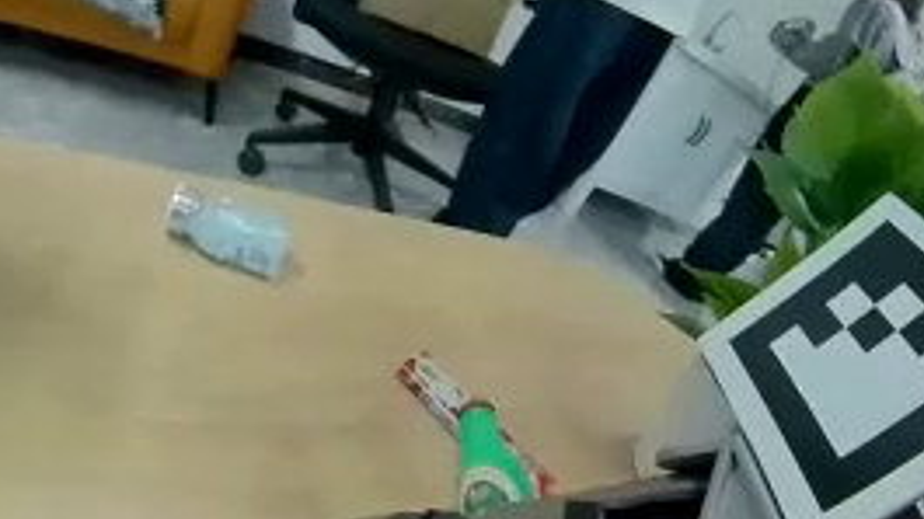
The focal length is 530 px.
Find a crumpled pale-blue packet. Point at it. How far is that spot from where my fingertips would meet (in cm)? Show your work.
Where the fingertips would meet: at (466, 494), depth ≈ 11.0 cm
Crumpled pale-blue packet: at (228, 231), depth ≈ 32.9 cm
Ahead = object depth − fingertip depth = 32.9 − 11.0 = 21.9 cm
Right of the fingertips ≈ -13.8 cm
Down from the fingertips ≈ -6.6 cm
Distance = √(ahead² + right² + down²) = √(21.9² + (-13.8)² + (-6.6)²) = 26.7 cm
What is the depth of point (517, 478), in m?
0.228
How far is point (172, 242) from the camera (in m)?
0.330
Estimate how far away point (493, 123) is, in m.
1.060
